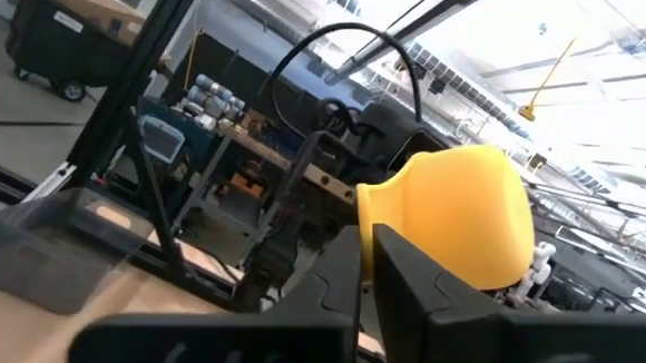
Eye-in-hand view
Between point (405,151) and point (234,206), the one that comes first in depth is point (405,151).
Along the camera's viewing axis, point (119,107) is 0.6 meters out.
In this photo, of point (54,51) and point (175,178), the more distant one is point (54,51).
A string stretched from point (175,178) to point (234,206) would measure 0.8 meters.
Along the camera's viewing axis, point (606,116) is 3.7 meters out.
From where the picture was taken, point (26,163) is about 2.6 meters away.
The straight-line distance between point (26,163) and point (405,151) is 3.3 meters.
